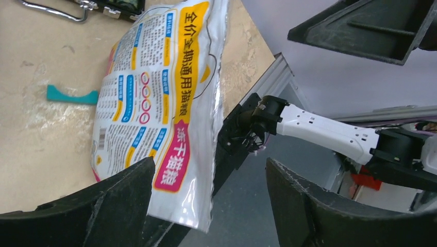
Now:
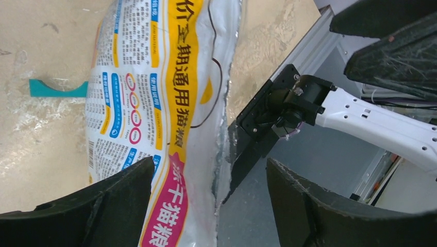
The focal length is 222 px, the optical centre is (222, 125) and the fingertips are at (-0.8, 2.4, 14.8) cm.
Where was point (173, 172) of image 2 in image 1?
[177, 135]
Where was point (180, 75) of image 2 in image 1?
[185, 68]
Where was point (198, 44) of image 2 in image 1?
[199, 48]
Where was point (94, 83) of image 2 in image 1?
[109, 84]
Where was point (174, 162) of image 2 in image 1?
[179, 127]
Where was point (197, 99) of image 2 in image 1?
[198, 81]
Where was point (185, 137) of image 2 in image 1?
[188, 107]
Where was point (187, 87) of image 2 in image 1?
[190, 75]
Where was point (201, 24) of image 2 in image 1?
[201, 36]
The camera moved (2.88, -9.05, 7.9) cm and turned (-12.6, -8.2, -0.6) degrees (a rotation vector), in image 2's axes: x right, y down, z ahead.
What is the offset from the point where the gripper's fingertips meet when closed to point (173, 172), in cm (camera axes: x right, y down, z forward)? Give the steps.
In image 1: (177, 135)
Lens distortion: small
With the camera's turn undone = (177, 135) rotated by (12.6, 8.2, 0.6) degrees = (209, 86)
Disparity in y = 86 − 172 = -86 px
Pixels from centre = 86 − 125 = -39 px
Depth = (focal length × move down − pixels from centre × move ahead) / disparity = (222 × (-9.05) − (-39) × 7.9) / (-86) = (-2009.1 − (-308.1)) / (-86) = -1701 / (-86) = 19.8 cm
Right of the camera = (x − centre x) × depth / focal length = (173 − 222) × 19.8 / 222 = -4.4 cm
Down from the camera = (y − centre y) × depth / focal length = (172 − 125) × 19.8 / 222 = 4.2 cm
Offset = (right, down, depth) − fingertips = (-4.4, 4.2, 19.8) − (-0.8, 2.4, 14.8) = (-3.6, 1.8, 5.0) cm
Would the fingertips close on that exact spot? no
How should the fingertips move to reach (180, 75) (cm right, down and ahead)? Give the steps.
In image 1: (185, 68)
Lens distortion: small
With the camera's turn undone = (185, 68) rotated by (12.6, 8.2, 0.6) degrees = (216, 13)
Disparity in y = 13 − 75 = -62 px
Pixels from centre = 13 − 125 = -112 px
Depth = (focal length × move down − pixels from centre × move ahead) / disparity = (222 × (-9.05) − (-112) × 7.9) / (-62) = (-2009.1 − (-884.8)) / (-62) = -1124.3 / (-62) = 18.1 cm
Right of the camera = (x − centre x) × depth / focal length = (180 − 222) × 18.1 / 222 = -3.4 cm
Down from the camera = (y − centre y) × depth / focal length = (75 − 125) × 18.1 / 222 = -4.1 cm
Offset = (right, down, depth) − fingertips = (-3.4, -4.1, 18.1) − (-0.8, 2.4, 14.8) = (-2.6, -6.5, 3.3) cm
Would the fingertips close on that exact spot? no
